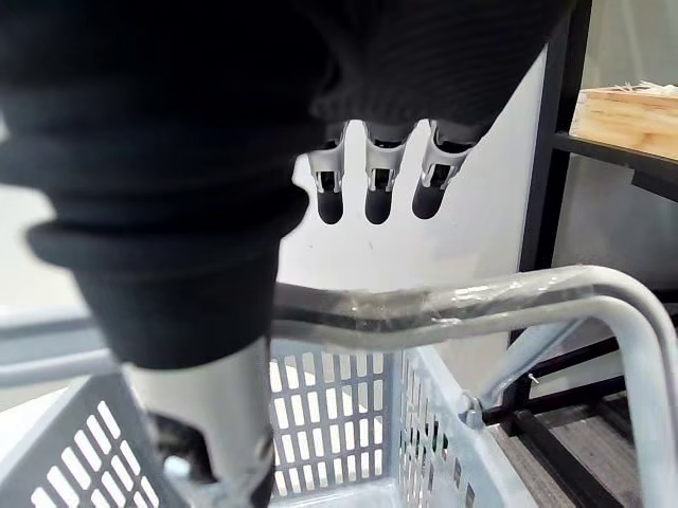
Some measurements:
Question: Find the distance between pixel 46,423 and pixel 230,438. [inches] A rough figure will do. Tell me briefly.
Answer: In the real scene, pixel 46,423 and pixel 230,438 are separated by 9in, point to point.

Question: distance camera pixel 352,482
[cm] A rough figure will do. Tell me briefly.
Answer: Pixel 352,482 sits 36cm from the camera.

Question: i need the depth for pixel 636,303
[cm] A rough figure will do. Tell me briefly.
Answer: Looking through the camera, pixel 636,303 is about 10cm away.

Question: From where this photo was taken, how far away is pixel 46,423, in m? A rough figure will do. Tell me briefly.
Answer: The distance between the lens and pixel 46,423 is 0.21m.

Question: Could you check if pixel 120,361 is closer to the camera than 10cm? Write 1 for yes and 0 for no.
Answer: 1

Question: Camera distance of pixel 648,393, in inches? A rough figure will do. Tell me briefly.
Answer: The camera sees pixel 648,393 at a depth of 4in.

